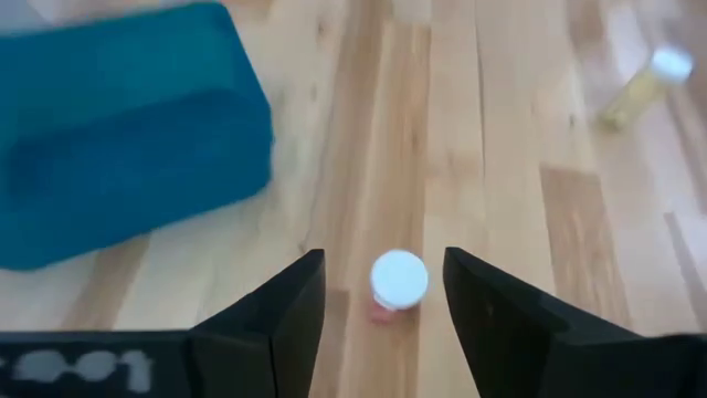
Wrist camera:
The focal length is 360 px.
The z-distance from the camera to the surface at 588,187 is 276 mm.
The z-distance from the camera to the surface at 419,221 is 253 mm.
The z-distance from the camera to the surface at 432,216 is 256 mm.
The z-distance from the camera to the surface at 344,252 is 241 mm.
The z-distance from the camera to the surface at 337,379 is 210 mm.
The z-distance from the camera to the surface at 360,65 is 318 mm.
